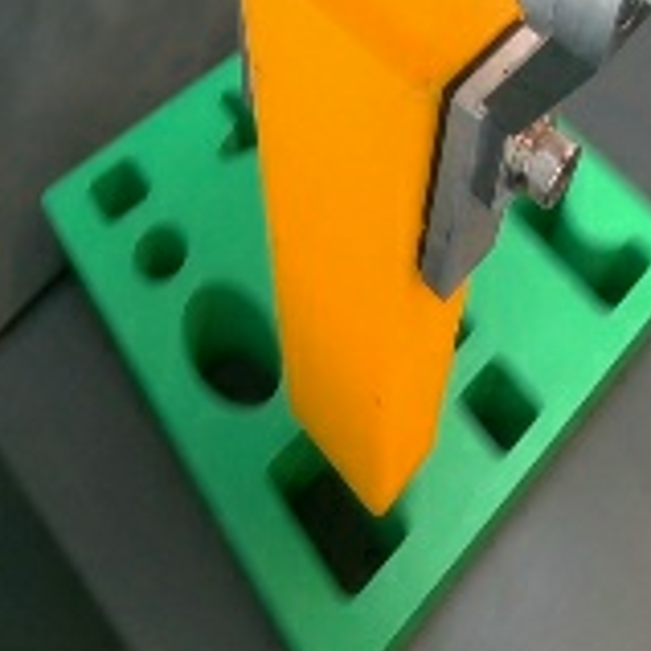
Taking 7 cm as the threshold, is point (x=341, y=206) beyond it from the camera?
yes
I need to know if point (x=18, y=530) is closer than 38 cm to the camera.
yes
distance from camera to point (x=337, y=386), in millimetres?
about 193 mm
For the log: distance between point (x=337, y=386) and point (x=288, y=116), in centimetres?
about 7.3 cm
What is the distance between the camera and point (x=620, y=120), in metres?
about 0.403 m
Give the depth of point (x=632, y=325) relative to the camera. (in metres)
about 0.286 m
